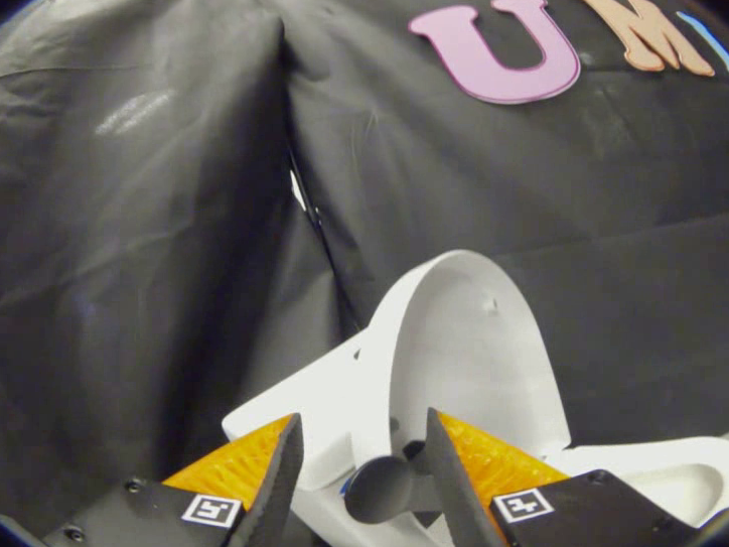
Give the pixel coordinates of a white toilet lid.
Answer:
(468, 347)

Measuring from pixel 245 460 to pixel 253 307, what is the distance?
431mm

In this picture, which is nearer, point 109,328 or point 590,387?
point 109,328

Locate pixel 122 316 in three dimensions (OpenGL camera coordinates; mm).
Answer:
(-301, -57, -326)

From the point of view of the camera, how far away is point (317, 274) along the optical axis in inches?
24.82

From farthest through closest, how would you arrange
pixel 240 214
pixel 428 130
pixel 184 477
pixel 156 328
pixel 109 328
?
1. pixel 428 130
2. pixel 240 214
3. pixel 156 328
4. pixel 109 328
5. pixel 184 477

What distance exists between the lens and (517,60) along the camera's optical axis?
447 mm

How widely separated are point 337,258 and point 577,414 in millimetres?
686

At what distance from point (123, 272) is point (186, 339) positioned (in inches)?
5.29

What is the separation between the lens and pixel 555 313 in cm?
56.4

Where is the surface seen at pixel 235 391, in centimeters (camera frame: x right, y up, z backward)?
(-19.3, -19.8, -43.4)

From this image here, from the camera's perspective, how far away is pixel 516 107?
0.49m

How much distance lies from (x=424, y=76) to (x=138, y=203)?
565 mm

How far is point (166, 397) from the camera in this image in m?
0.34

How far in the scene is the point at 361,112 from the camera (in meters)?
0.59

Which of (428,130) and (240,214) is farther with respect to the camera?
(428,130)

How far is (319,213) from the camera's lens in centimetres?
66.1

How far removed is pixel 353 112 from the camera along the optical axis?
1.963 ft
